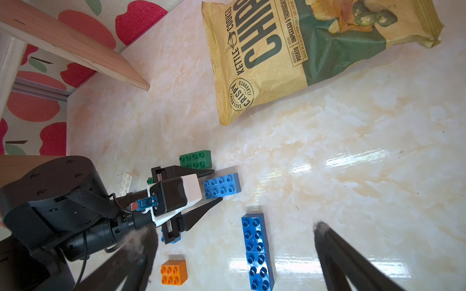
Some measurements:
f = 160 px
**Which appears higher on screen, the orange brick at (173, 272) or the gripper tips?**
the gripper tips

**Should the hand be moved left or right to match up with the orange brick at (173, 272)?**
left

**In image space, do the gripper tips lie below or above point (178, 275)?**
above

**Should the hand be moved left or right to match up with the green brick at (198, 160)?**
left

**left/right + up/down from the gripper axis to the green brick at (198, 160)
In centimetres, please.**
left by 7.1 centimetres, then down by 8.3 centimetres

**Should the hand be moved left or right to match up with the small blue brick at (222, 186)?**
left

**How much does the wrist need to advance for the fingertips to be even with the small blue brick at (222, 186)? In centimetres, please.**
14.9 centimetres

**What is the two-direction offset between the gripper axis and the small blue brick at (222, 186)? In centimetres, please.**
left by 2.1 centimetres, then down by 9.7 centimetres

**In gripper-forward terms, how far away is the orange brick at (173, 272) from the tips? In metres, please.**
0.108 metres

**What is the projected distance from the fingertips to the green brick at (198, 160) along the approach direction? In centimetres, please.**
20.2 centimetres

